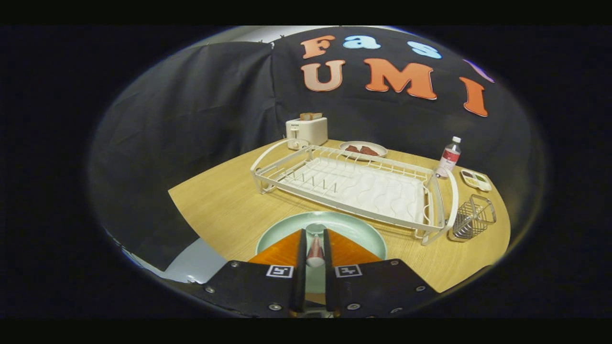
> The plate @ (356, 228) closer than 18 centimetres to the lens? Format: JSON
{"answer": false}
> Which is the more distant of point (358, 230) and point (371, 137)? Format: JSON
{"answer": "point (371, 137)"}
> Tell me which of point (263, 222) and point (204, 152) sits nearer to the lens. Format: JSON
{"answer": "point (263, 222)"}
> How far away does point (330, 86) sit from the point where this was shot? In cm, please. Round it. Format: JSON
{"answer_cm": 74}
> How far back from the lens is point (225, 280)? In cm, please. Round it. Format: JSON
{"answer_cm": 5}
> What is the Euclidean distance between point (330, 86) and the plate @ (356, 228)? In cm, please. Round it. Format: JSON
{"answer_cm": 85}
